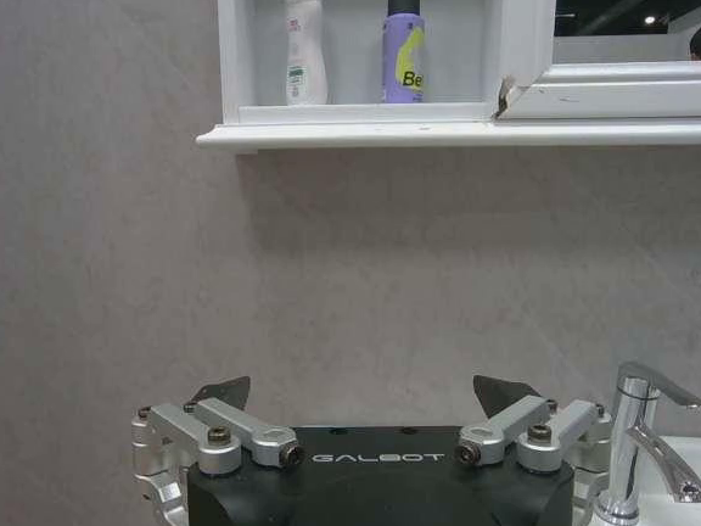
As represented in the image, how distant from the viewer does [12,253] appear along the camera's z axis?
0.652 meters

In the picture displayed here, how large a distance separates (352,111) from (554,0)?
212 mm

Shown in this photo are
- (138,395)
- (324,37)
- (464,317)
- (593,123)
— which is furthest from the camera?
(138,395)

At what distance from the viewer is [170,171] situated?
2.028 feet

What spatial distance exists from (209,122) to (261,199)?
0.378 feet

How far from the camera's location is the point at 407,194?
0.601 m

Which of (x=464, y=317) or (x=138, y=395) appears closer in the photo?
(x=464, y=317)

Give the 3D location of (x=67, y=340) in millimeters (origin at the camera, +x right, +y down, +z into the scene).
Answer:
(-405, 111, 669)

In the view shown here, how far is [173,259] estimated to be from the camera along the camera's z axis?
63.8 cm

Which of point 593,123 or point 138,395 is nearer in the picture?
point 593,123

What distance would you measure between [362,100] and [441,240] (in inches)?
7.78

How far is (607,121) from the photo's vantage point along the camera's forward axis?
0.472 metres

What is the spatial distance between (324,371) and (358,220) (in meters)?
0.210

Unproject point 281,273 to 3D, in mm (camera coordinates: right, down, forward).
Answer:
(-90, 14, 630)

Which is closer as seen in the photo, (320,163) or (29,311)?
(320,163)

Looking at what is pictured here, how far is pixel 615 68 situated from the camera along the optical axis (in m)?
0.461

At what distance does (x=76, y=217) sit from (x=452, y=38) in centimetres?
53.4

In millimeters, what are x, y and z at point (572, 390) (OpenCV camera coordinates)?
(291, 167, 630)

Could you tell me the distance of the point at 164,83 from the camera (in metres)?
0.601

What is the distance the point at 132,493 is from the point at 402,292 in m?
0.510

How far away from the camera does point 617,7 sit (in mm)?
531

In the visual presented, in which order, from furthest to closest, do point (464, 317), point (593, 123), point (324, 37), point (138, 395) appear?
point (138, 395) → point (464, 317) → point (324, 37) → point (593, 123)

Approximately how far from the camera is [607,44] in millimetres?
538
